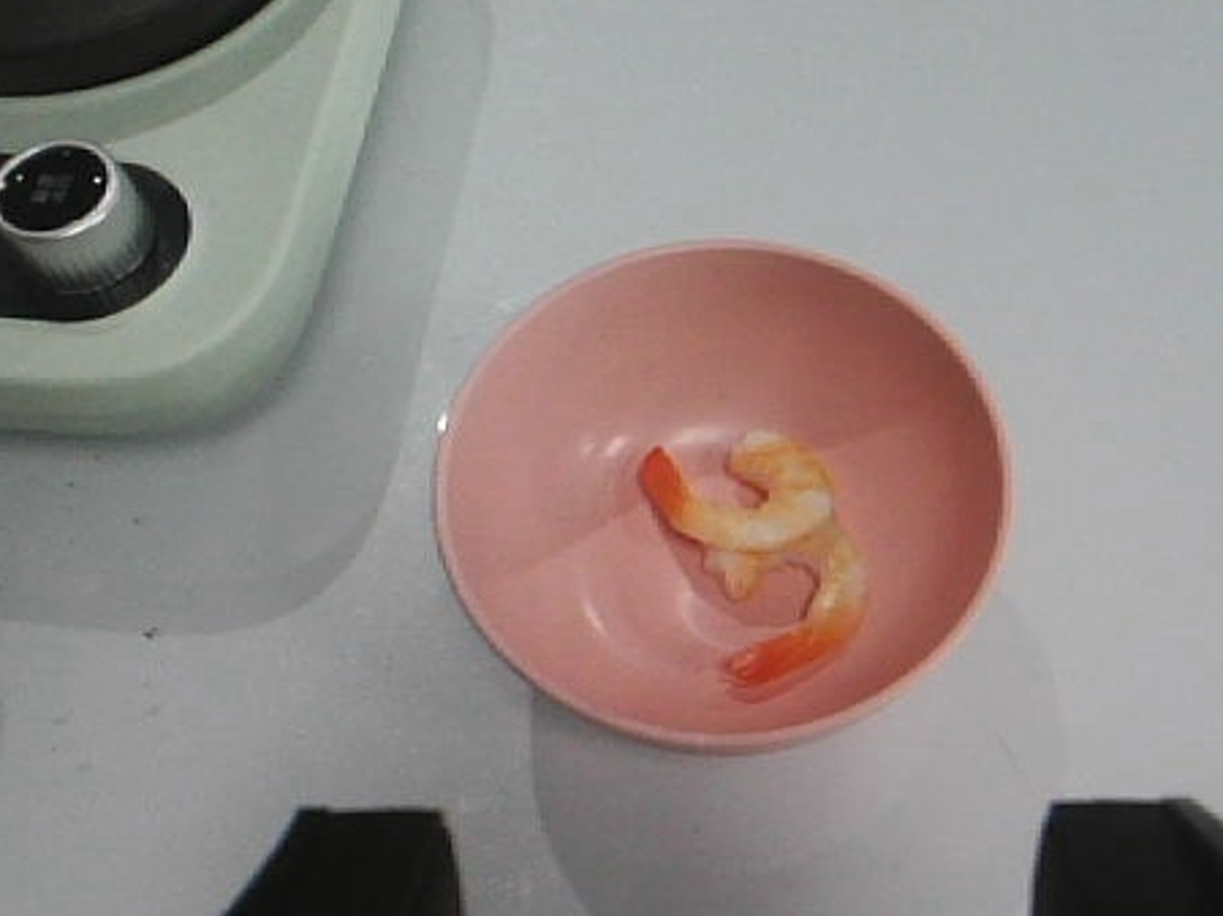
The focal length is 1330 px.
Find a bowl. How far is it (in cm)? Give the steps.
Location: (680, 349)
Edge pixels: (495, 340), (950, 644)
Apparent span = sqrt((950 - 495)^2 + (644 - 340)^2) = 547 px
Real span ≈ 13.2 cm
Distance from the camera = focal length * real span / apparent span = 1330 * 13.2 / 547 = 32.1 cm
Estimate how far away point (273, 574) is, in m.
0.37
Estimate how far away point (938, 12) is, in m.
0.46
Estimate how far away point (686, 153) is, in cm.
43.1
